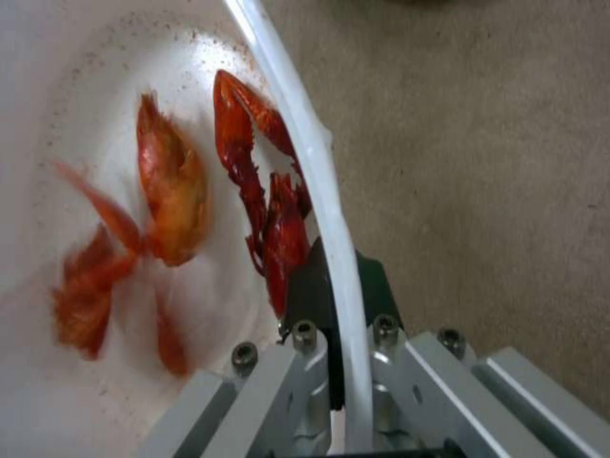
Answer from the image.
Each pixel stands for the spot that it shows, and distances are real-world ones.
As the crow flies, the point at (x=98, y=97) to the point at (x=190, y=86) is 2.2 in.
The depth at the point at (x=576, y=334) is 24.8 in.
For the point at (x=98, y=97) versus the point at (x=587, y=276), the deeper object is the point at (x=587, y=276).
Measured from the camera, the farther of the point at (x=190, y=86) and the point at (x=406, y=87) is the point at (x=406, y=87).
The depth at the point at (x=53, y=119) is 7.0 in.
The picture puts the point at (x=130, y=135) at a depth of 7.3 in.
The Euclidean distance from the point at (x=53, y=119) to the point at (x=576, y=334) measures 33.6 in.
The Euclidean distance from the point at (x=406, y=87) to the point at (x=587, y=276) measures 17.9 in.
